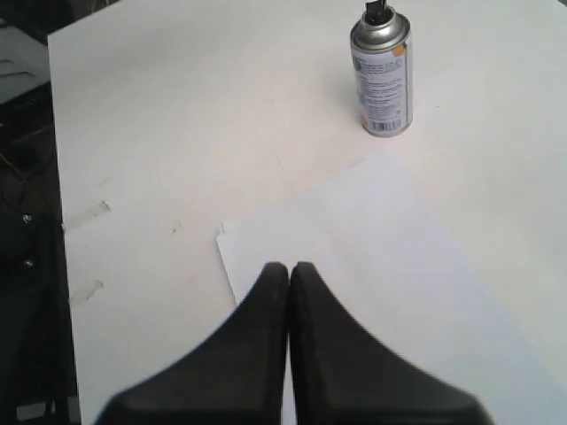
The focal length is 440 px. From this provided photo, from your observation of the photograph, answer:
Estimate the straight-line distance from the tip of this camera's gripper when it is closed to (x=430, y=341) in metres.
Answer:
0.312

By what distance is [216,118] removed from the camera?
0.612 metres

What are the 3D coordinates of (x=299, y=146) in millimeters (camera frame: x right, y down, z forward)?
(20, -60, 545)

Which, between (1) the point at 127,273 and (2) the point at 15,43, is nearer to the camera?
(1) the point at 127,273

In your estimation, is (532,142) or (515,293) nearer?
(515,293)

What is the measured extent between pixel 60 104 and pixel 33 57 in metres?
1.297

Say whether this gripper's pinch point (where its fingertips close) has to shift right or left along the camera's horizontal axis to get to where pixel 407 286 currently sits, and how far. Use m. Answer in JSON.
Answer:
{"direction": "right", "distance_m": 0.116}

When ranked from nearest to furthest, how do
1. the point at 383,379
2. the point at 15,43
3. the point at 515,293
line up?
the point at 383,379, the point at 515,293, the point at 15,43

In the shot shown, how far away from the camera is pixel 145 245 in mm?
529

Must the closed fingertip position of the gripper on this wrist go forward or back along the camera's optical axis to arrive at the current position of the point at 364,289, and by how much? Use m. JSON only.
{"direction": "forward", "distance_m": 0.306}

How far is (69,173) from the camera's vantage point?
633 millimetres

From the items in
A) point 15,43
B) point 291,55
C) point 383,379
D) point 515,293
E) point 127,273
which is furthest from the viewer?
point 15,43

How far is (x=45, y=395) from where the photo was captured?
50.4 centimetres

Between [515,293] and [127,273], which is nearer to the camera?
[515,293]

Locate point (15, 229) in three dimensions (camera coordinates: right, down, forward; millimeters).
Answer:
(-325, 43, 536)

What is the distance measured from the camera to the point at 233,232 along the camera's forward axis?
1.649 feet

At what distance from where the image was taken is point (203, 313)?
0.463 meters

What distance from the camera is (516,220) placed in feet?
1.397

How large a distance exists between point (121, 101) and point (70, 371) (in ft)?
1.301

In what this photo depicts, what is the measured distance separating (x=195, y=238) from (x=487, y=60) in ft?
1.354

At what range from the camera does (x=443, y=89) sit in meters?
0.530

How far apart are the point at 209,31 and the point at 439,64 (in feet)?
1.232

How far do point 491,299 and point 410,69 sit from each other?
9.33 inches

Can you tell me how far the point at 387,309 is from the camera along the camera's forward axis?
411mm

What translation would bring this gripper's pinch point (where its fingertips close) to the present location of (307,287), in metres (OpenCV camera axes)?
(0.004, -0.012, -0.020)

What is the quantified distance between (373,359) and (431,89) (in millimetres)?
517

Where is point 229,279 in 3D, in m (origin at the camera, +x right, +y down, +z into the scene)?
(-0.057, 0.092, 0.472)
